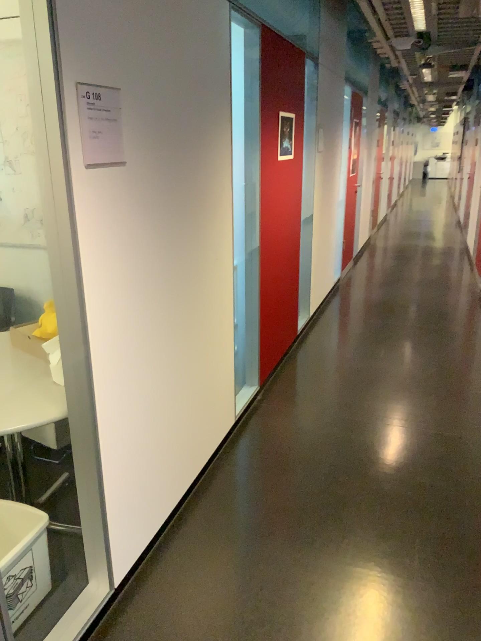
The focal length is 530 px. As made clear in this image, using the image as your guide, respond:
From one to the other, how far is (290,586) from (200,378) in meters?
0.94

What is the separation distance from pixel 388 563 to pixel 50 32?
2.09 meters

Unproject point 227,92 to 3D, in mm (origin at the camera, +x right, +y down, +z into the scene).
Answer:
(-55, -1055, 2545)

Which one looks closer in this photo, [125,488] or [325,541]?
[125,488]

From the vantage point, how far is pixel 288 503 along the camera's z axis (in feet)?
7.88

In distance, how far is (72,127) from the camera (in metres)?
1.42

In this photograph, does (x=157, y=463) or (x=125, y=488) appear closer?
(x=125, y=488)

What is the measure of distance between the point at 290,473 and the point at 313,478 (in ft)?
0.37

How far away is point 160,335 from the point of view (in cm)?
202

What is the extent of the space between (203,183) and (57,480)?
1559 millimetres

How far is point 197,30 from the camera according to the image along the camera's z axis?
2119mm

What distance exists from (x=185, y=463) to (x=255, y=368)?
112cm

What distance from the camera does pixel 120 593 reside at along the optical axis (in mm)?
1898

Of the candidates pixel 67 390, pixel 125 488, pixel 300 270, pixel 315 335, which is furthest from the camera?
pixel 315 335

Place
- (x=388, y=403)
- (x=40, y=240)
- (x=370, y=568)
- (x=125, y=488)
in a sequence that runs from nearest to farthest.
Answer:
(x=125, y=488)
(x=370, y=568)
(x=40, y=240)
(x=388, y=403)

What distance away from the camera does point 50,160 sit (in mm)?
1440

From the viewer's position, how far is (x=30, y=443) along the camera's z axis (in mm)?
2730

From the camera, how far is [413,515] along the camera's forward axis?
2.31 metres

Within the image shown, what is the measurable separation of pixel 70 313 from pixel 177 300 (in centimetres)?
63

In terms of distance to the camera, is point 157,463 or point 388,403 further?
point 388,403

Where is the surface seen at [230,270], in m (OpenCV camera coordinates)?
(-0.05, -0.24, 2.94)

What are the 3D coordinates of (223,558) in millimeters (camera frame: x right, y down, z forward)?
(-65, 959, 2086)

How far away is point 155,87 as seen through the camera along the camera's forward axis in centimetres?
182
